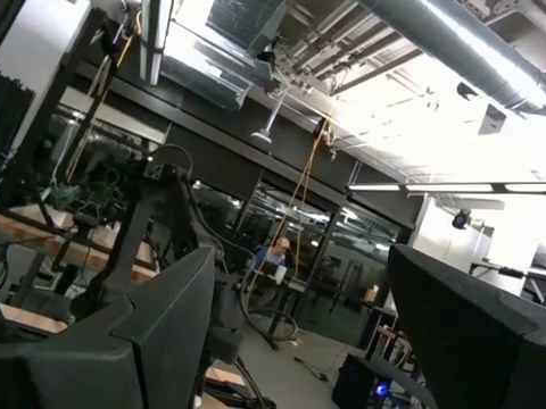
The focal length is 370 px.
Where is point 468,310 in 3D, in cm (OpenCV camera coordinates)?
(3.8, 2.0, 7.0)

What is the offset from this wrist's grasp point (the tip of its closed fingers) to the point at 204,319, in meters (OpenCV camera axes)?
(-0.028, 0.011, -0.017)

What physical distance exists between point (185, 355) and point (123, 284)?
66.5 centimetres

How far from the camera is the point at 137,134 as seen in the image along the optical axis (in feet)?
15.142

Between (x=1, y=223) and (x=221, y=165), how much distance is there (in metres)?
3.425

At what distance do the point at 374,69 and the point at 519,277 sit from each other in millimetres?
2605

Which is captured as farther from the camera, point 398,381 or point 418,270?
point 398,381

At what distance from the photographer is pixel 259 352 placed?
373.5cm

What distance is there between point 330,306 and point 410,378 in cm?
189.3

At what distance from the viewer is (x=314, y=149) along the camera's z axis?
507.8cm

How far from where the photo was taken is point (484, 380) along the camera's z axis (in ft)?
0.219

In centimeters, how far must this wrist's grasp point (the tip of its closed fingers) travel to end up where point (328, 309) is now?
514.4

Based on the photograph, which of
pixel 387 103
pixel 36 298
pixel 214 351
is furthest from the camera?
pixel 387 103

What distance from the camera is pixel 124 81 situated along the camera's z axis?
4.608 metres

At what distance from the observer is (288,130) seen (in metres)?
5.077

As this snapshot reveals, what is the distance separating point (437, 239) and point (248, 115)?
3121mm

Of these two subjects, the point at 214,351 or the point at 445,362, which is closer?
the point at 445,362

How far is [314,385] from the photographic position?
11.421 feet

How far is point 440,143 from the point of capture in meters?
3.941

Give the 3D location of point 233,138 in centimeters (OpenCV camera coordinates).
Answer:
(-51.7, -88.2, 489.5)

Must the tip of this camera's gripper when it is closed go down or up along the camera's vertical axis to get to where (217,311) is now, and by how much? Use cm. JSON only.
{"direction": "down", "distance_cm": 13.9}

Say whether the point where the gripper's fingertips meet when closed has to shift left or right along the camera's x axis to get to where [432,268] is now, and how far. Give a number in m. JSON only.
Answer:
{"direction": "right", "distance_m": 0.026}

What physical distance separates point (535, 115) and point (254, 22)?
7.006ft

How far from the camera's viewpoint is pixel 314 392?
3292 millimetres

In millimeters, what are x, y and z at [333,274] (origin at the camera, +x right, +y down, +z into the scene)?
(835, 956, 5067)

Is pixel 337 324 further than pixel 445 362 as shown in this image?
Yes

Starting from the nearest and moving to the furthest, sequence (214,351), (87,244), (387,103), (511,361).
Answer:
(511,361) → (214,351) → (87,244) → (387,103)
